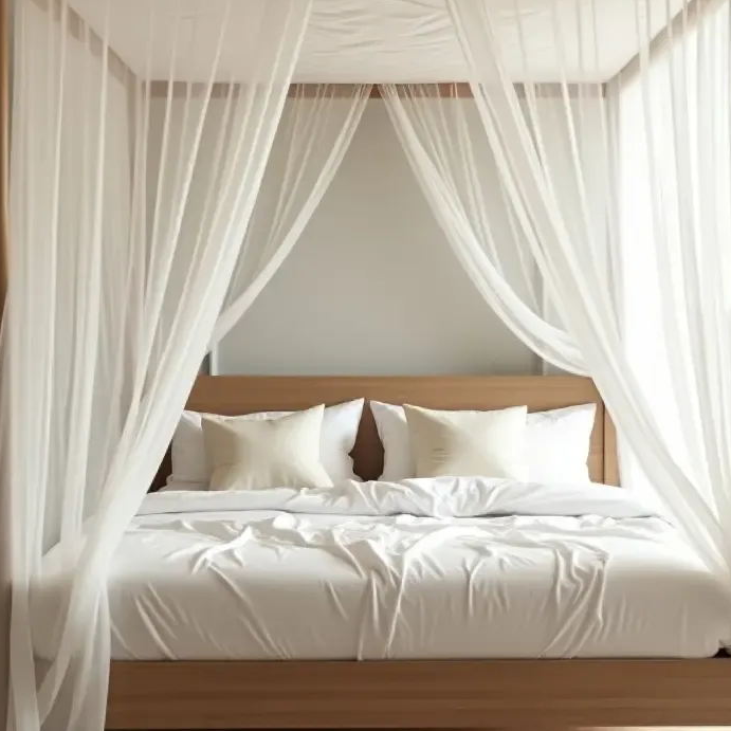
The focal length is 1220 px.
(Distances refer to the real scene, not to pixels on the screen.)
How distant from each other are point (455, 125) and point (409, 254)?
602mm

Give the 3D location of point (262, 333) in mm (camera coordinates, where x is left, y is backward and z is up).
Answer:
(426, -5074, 132)

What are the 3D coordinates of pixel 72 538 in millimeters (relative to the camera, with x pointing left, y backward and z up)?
(746, -3120, -441)

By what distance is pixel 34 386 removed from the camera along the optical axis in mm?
3101

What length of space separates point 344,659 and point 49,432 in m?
0.94

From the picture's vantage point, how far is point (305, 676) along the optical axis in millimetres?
3074

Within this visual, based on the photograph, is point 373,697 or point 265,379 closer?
point 373,697

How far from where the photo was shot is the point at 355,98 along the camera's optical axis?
4.62 m

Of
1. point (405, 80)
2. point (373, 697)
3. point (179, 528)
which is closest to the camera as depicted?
point (373, 697)

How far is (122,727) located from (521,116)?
185cm

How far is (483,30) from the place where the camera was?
3152mm

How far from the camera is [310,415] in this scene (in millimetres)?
4625

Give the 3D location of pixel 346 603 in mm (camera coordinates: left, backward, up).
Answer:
(48, -3094, -600)

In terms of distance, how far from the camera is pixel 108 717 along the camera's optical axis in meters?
3.07

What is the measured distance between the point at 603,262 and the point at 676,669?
1.06m

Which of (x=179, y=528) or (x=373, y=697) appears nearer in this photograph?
(x=373, y=697)

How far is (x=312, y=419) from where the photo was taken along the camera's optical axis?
15.1 feet

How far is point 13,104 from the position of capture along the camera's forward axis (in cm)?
311

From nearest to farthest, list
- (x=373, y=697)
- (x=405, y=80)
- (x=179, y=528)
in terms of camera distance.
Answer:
(x=373, y=697) → (x=179, y=528) → (x=405, y=80)

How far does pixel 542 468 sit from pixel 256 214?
1438mm

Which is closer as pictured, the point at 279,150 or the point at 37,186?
the point at 37,186

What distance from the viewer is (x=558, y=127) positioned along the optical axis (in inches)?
130

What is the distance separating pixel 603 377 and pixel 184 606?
48.4 inches
